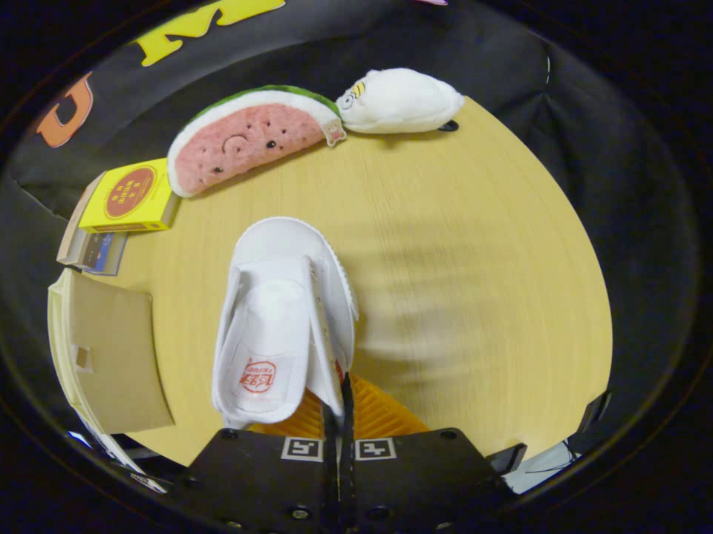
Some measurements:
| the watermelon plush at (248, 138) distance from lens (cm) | 26.0 |
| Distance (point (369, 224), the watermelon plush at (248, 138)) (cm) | 22.1 |
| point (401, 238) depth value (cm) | 26.8 |
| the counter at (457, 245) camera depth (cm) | 25.6 |
